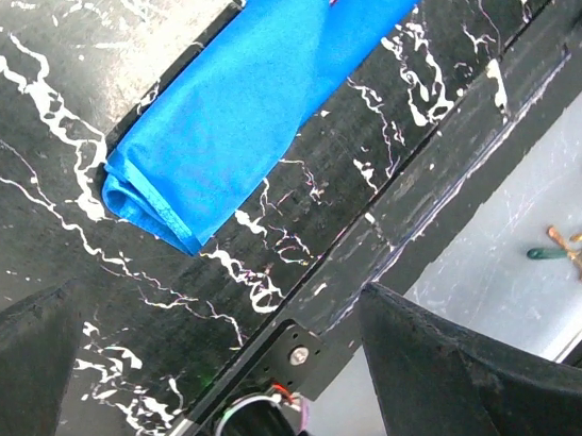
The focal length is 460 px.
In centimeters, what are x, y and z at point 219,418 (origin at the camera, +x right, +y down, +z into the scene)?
(-6.3, 17.8, 39.8)

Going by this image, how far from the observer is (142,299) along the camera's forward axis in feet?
1.052

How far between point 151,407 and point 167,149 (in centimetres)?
22.5

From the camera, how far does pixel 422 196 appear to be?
17.56 inches

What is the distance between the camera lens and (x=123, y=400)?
34.5 cm

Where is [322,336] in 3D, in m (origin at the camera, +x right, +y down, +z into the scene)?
(0.029, 0.114, 0.448)

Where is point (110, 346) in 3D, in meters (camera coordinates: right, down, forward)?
(-0.132, 0.094, 0.320)

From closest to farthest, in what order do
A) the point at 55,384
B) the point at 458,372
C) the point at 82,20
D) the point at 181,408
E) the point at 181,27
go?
the point at 458,372, the point at 55,384, the point at 82,20, the point at 181,27, the point at 181,408

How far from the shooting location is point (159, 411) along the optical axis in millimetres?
371

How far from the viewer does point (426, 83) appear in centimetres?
39.3

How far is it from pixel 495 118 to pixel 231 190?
0.287 metres

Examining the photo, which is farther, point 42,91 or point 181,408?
point 181,408

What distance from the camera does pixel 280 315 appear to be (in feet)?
1.346

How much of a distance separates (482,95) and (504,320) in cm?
33.5

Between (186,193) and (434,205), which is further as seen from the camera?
(434,205)

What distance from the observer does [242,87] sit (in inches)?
10.98

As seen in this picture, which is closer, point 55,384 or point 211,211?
point 55,384

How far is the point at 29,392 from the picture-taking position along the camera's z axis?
0.326 feet

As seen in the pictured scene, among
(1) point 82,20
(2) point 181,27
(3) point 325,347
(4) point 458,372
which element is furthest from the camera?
(3) point 325,347

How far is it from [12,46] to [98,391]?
0.247m

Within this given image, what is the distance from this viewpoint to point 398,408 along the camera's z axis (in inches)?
4.65

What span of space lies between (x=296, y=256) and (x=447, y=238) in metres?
0.187

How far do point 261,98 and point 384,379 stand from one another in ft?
0.665
